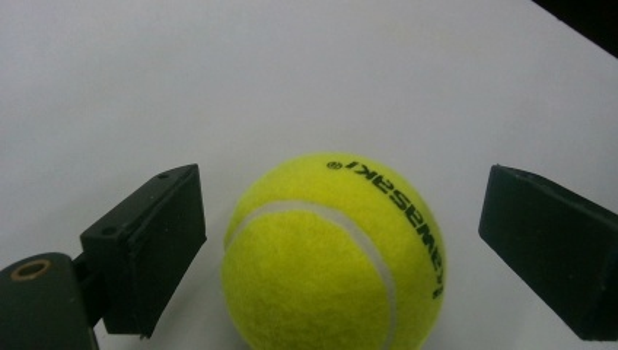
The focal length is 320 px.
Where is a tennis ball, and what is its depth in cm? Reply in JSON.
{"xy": [331, 255], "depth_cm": 7.1}
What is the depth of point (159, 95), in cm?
14.6
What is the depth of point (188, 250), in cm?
8.8
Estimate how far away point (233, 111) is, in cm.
15.2
